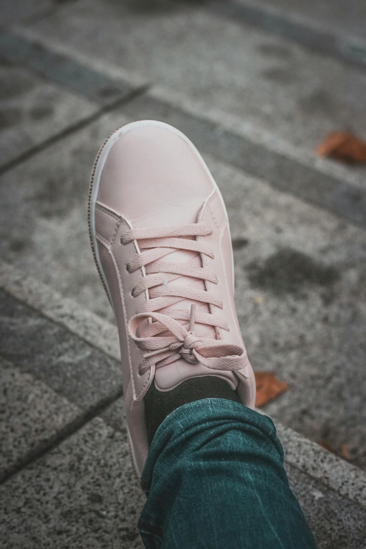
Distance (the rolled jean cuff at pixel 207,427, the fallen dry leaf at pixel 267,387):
7.5in
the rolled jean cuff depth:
20.5in
